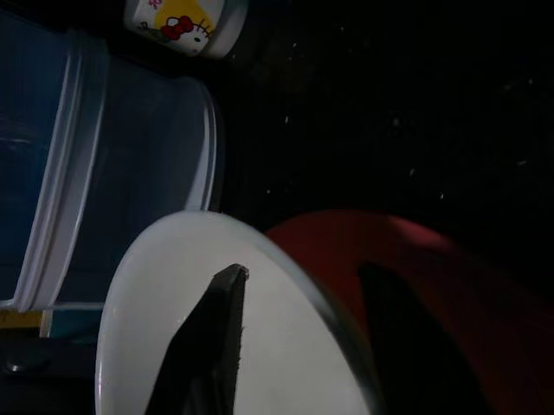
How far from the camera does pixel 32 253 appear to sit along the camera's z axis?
0.727 feet

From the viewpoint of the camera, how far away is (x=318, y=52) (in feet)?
0.70

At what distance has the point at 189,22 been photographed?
0.27 meters

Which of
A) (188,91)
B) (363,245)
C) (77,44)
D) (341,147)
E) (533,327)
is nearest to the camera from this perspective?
(533,327)

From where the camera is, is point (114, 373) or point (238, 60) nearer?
point (114, 373)

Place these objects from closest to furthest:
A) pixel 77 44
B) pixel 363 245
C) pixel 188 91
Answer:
pixel 363 245
pixel 77 44
pixel 188 91

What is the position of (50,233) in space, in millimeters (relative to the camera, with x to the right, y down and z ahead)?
(-143, 17, 218)

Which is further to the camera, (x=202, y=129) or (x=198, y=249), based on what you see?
(x=202, y=129)

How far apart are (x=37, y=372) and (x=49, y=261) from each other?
0.10 metres

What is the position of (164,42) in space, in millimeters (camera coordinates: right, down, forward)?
(-98, -138, 296)

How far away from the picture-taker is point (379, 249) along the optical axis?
0.14 m

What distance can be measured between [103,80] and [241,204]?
12.5 centimetres

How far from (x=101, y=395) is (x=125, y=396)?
1.0cm

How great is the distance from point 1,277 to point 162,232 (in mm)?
184

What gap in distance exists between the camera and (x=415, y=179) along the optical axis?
0.15 metres

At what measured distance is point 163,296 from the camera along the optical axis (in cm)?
16.8

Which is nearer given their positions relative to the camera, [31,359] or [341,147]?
[341,147]

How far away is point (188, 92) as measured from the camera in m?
0.32

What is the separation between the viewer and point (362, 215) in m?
0.15

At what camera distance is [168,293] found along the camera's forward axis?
0.550ft

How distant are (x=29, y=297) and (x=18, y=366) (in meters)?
0.07

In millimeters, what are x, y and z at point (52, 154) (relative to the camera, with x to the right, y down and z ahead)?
(-137, -32, 211)

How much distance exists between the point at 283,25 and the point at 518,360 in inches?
9.32
